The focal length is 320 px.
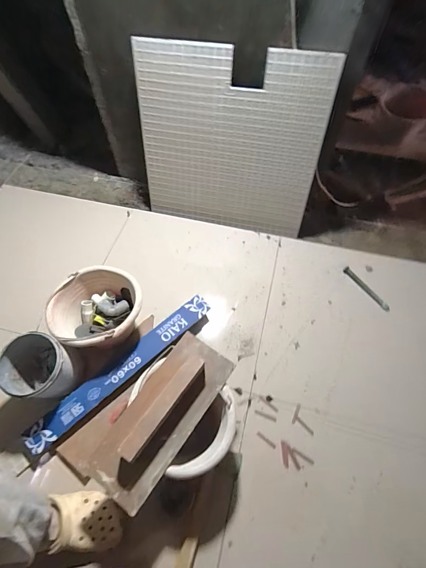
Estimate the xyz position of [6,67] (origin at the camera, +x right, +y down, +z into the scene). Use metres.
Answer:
(-0.825, -0.864, 1.271)

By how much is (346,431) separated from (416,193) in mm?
1026

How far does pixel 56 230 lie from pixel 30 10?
736 millimetres

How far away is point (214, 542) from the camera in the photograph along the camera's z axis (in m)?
0.728

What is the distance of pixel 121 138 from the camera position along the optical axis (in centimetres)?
117.8

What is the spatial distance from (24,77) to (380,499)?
1.879 metres

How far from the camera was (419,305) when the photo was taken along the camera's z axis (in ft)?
3.246

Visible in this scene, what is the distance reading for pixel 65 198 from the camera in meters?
1.297

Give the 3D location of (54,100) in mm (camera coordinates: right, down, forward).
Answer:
(-698, -810, 1403)

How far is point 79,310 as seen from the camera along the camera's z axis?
3.187 ft

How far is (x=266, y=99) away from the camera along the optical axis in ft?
2.984

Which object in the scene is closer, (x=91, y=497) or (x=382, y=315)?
(x=91, y=497)

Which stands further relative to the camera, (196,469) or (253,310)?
(253,310)

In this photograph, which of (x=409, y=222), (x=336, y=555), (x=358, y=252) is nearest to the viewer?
(x=336, y=555)

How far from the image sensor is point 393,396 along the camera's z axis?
2.938 feet

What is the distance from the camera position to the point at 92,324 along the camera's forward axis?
3.113 feet

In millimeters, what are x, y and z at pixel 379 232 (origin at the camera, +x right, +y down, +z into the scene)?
(612, -191, 1172)

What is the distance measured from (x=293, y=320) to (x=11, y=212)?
1187mm

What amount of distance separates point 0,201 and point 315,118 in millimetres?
1220

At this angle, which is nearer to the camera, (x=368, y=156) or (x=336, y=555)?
(x=336, y=555)

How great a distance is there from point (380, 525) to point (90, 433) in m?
0.733

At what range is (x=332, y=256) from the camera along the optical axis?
1.120 m

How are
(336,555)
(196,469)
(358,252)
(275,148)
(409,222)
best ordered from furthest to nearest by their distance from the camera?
(409,222), (358,252), (275,148), (336,555), (196,469)
